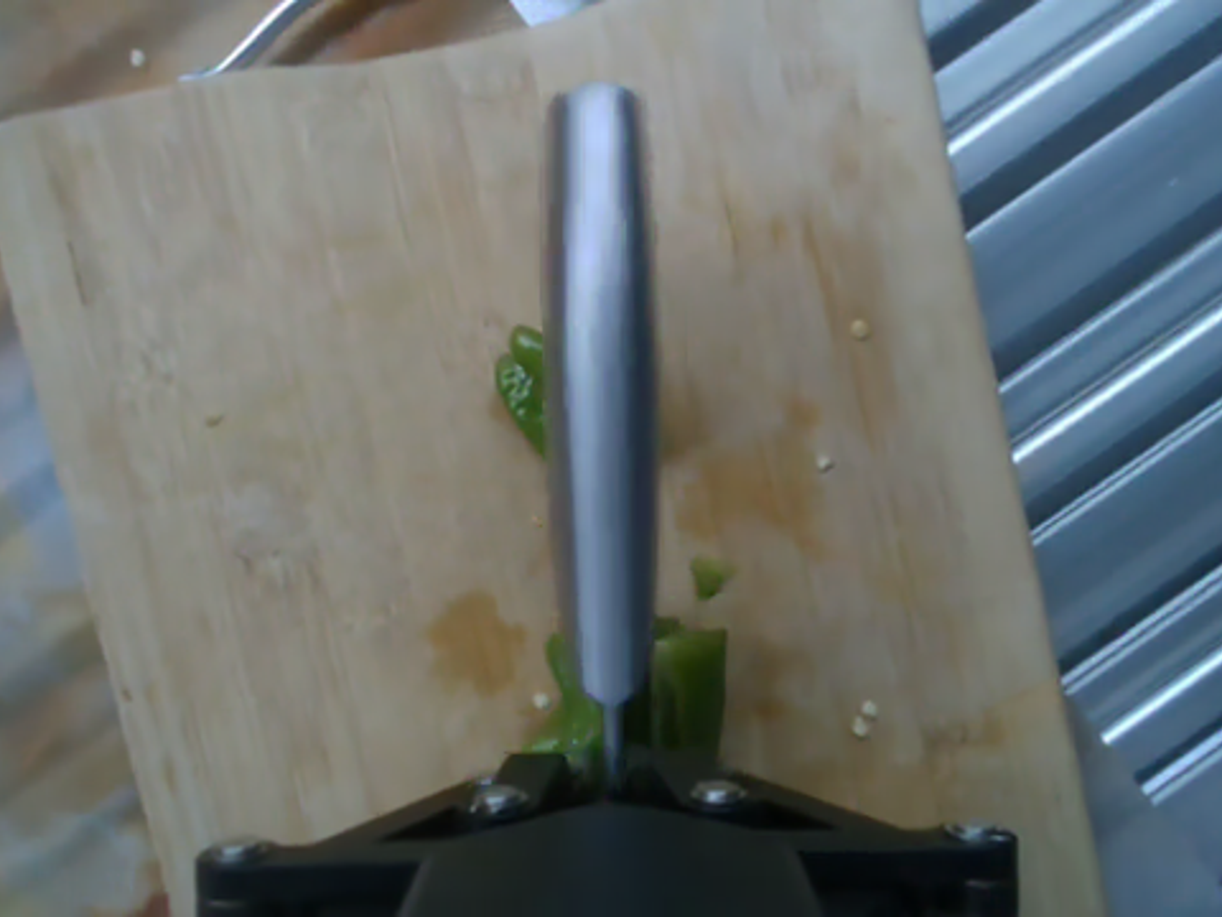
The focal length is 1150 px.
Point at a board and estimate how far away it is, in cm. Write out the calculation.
Location: (245, 485)
Edges: (96, 614), (1000, 422)
Apparent span = √((1000 - 96)² + (614 - 422)²) = 924 px
Physical span ≈ 23.3 cm
Depth = focal length · physical span / apparent span = 1150 · 23.3 / 924 = 29.0 cm
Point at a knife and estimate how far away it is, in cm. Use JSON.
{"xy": [602, 383], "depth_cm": 14.5}
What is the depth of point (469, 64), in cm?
28.6
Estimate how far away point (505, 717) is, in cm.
29.4
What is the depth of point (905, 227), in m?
0.29
